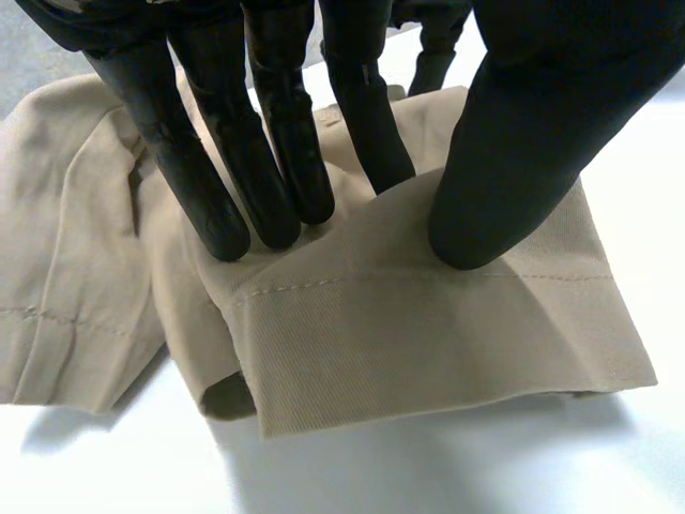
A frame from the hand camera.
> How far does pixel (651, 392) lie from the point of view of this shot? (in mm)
131 mm
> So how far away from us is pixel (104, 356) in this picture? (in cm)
18 cm
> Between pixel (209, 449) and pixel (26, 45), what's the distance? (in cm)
70 cm
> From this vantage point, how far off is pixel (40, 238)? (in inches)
6 in
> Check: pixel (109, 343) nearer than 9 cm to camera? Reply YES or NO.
NO
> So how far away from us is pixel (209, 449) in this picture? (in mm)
152 mm
